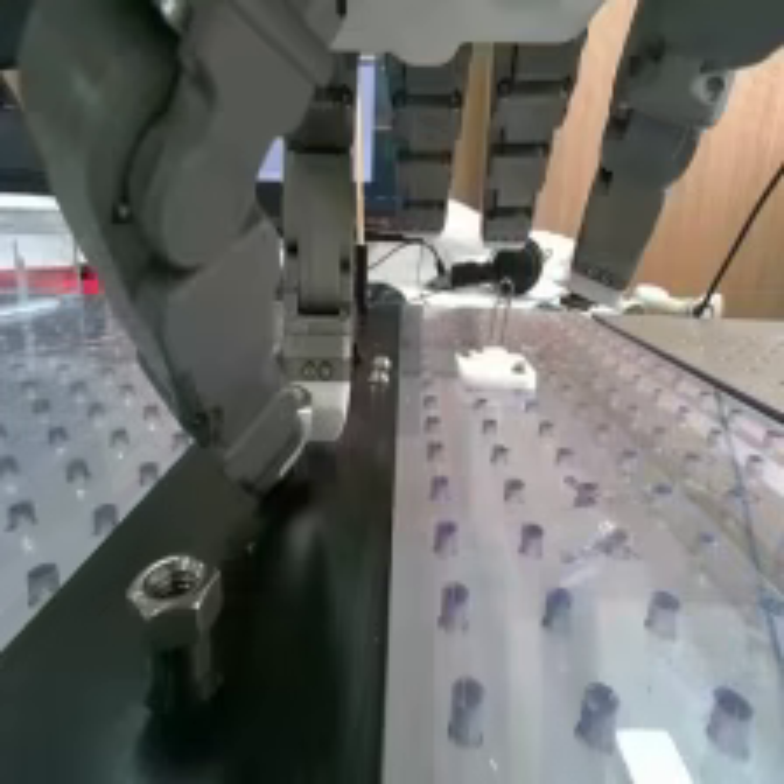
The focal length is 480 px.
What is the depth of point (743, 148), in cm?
247.6
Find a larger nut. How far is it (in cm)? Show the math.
Pixel: (176, 600)
Edge pixels: (161, 560), (200, 638)
Apparent size = sqrt((200 - 161)^2 + (638 - 560)^2) = 87 px
Physical size ≈ 1.3 cm
Depth = focal length * physical size / apparent size = 480 * 1.3 / 87 = 7.2 cm
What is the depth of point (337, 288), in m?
0.142
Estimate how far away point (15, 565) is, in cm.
11.7
